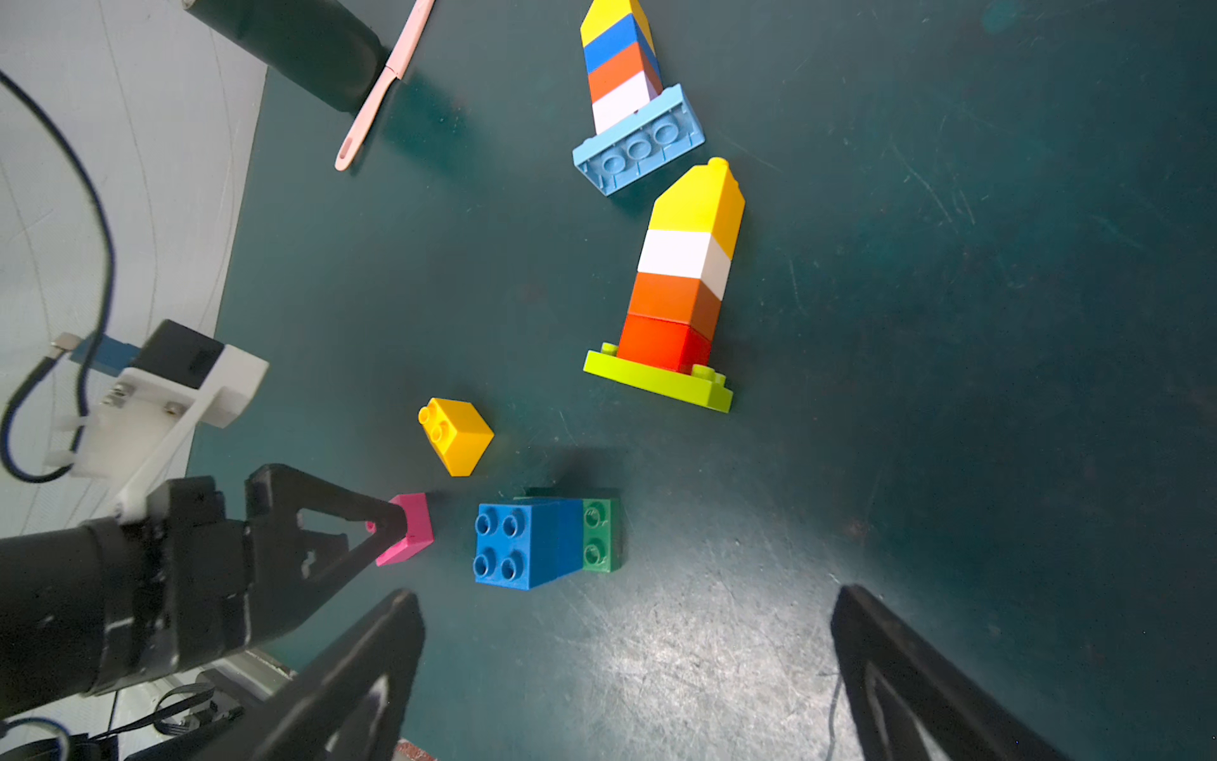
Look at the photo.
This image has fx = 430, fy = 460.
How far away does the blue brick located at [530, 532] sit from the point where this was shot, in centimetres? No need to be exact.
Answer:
18 centimeters
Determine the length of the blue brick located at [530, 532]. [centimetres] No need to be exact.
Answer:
5 centimeters
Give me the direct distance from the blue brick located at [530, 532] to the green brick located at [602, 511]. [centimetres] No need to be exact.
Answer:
4 centimeters
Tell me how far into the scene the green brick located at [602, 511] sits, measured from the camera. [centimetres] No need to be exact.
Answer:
21 centimeters
